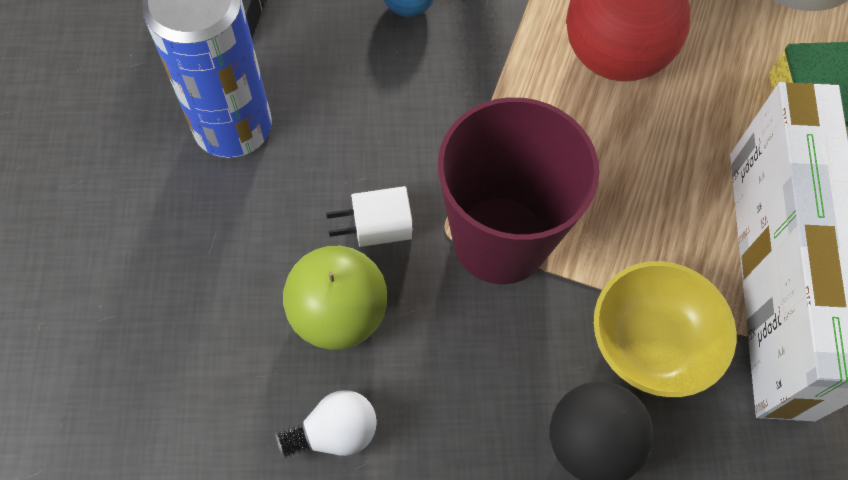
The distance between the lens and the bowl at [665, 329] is 54.9 cm.
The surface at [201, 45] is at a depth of 48.1 cm.
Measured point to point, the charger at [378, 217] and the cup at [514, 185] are 8.9 cm apart.
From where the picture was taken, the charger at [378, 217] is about 55.3 cm away.
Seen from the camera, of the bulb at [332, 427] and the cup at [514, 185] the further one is the cup.
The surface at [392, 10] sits 63.3 cm from the camera.
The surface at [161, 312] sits 55.3 cm from the camera.
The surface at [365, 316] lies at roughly 50.7 cm from the camera.
